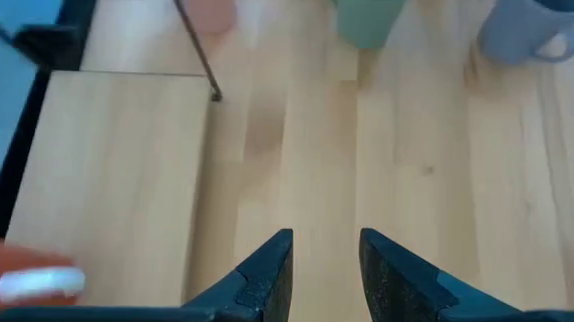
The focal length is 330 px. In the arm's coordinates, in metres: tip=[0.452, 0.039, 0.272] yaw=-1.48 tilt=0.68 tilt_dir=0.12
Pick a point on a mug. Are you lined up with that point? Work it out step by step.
Mug: pixel (525, 23)
Where the gripper would land if lowered straight down: (311, 279)
Offset right in the image ≈ 0.245 m
Offset up in the image ≈ 0.271 m
Image right, in the arm's axes = (cos(yaw), sin(yaw)) = (cos(-1.48), sin(-1.48)) = (0.091, -0.996)
Image up, in the arm's axes = (-sin(yaw), cos(yaw)) = (0.996, 0.091)
Move = offset right × image right + offset up × image up = 0.245 × (0.091, -0.996) + 0.271 × (0.996, 0.091) = (0.292, -0.219) m
Target = tip + move = (0.452, 0.039) + (0.292, -0.219) = (0.744, -0.180) m
Length of the move = √(0.292² + (-0.219)²) = 0.365 m
Lined up (within 0.02 m)? 0.365 ≥ 0.02, so no
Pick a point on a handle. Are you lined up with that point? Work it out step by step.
Handle: pixel (571, 36)
Where the gripper would land if lowered straight down: (311, 279)
Offset right in the image ≈ 0.291 m
Offset up in the image ≈ 0.252 m
Image right, in the arm's axes = (cos(yaw), sin(yaw)) = (cos(-1.48), sin(-1.48)) = (0.091, -0.996)
Image up, in the arm's axes = (-sin(yaw), cos(yaw)) = (0.996, 0.091)
Move = offset right × image right + offset up × image up = 0.291 × (0.091, -0.996) + 0.252 × (0.996, 0.091) = (0.277, -0.267) m
Target = tip + move = (0.452, 0.039) + (0.277, -0.267) = (0.729, -0.228) m
Length of the move = √(0.277² + (-0.267)²) = 0.385 m
Lined up (within 0.02 m)? 0.385 ≥ 0.02, so no
